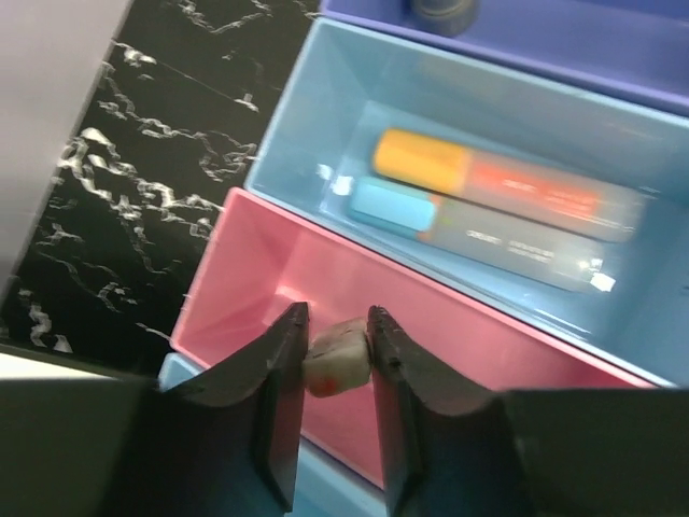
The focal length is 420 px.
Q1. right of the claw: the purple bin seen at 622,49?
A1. Yes

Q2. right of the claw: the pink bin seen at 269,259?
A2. No

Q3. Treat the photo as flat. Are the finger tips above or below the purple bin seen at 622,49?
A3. Below

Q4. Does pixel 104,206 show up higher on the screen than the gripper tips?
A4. Yes

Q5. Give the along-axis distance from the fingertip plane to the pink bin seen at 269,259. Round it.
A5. 6cm

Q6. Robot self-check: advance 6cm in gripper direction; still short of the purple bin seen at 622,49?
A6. Yes

